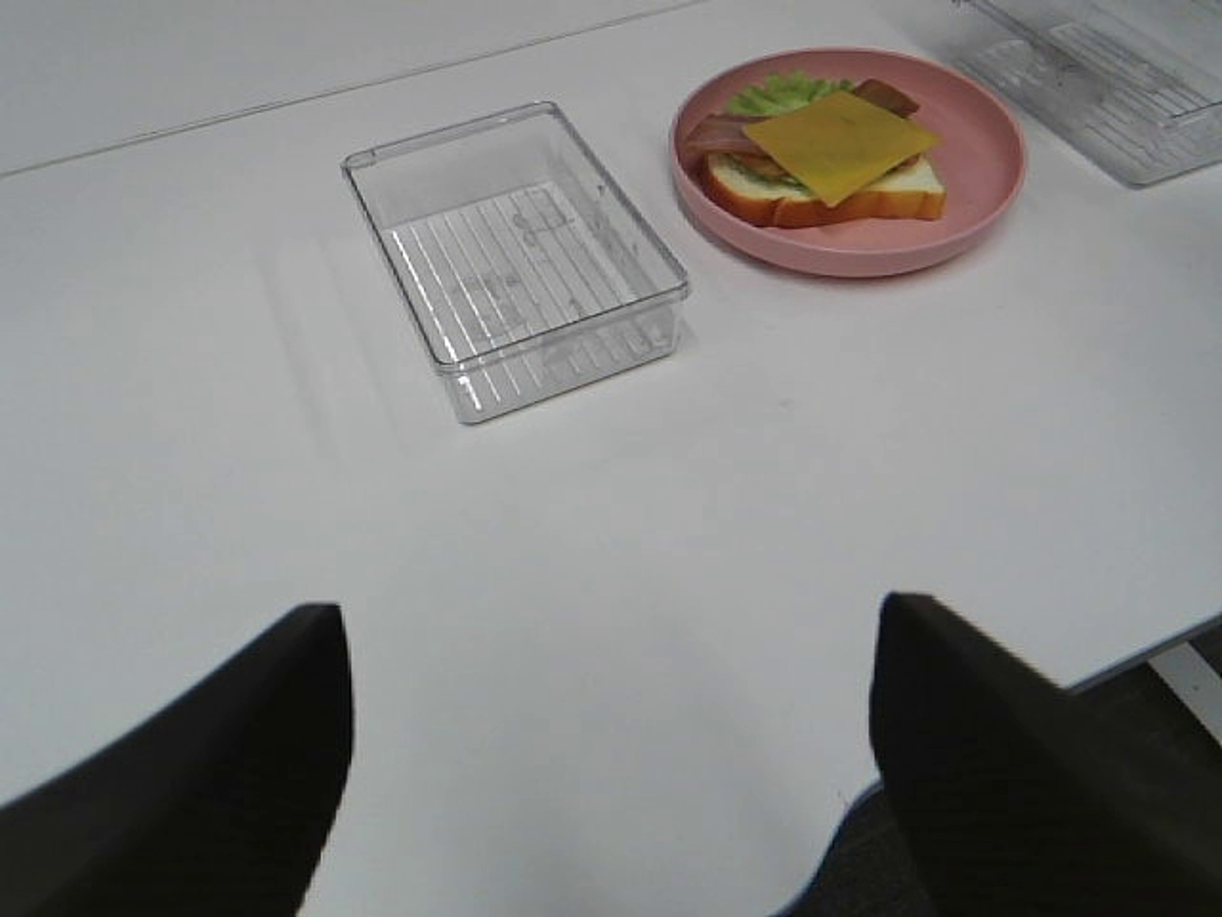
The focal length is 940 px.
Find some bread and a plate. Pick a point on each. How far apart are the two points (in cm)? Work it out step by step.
Bread: pixel (753, 190), depth: about 55.1 cm
Plate: pixel (978, 157), depth: about 57.8 cm
Gap in the image plane: about 14.3 cm
Depth gap = 57.8 - 55.1 = 2.7 cm
Total distance = sqrt(gap in the image plane^2 + depth gap^2) = sqrt(14.3^2 + 2.7^2) = 14.6 cm
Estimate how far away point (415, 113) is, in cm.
66.0
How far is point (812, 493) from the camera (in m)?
0.438
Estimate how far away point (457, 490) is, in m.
0.446
